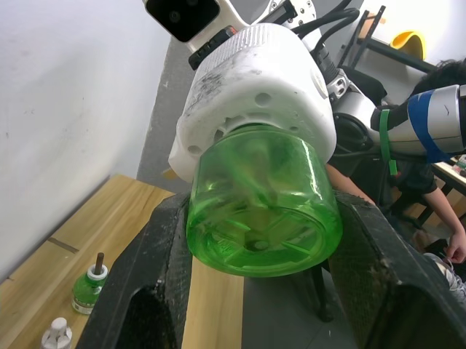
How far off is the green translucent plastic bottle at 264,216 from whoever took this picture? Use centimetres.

The depth is 7.4cm.

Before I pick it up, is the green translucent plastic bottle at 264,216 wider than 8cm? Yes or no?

no

